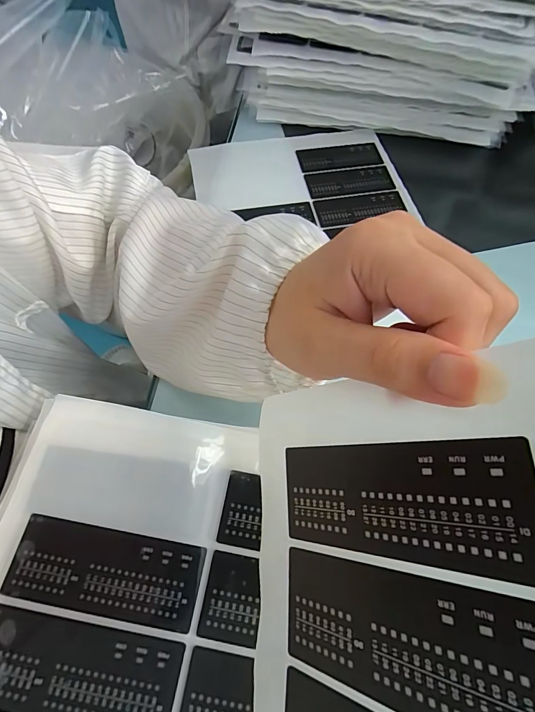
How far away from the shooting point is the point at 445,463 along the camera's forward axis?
0.377 feet

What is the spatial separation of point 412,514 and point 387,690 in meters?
0.05

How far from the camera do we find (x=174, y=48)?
79.4cm

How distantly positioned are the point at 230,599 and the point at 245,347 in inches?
4.87

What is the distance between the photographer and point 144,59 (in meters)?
0.76

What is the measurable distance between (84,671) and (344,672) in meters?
0.12

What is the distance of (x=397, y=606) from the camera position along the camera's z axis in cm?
12.0

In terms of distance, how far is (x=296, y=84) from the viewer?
37.7cm

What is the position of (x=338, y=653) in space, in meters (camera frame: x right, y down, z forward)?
(0.024, 0.100, 0.132)

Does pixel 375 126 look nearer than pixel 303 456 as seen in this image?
No

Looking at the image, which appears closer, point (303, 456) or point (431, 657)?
point (431, 657)

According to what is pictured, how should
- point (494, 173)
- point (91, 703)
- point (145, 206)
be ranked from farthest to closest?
point (494, 173) > point (145, 206) > point (91, 703)

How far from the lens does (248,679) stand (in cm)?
17.8

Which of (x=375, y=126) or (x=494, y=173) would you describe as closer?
(x=375, y=126)

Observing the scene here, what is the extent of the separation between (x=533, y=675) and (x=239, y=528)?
0.13 meters

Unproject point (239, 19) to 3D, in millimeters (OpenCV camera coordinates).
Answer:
(-28, -337, 346)

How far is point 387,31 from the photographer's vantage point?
31.0cm

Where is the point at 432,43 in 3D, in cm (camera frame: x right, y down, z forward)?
(15.0, -28.5, 31.3)

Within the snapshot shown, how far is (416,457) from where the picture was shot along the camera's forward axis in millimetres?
122

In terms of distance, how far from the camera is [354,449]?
14.1 centimetres

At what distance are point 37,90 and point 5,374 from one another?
2.154 ft

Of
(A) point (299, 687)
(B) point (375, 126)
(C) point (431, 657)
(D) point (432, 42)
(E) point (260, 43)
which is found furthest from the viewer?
(B) point (375, 126)

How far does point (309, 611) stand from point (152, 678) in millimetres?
89
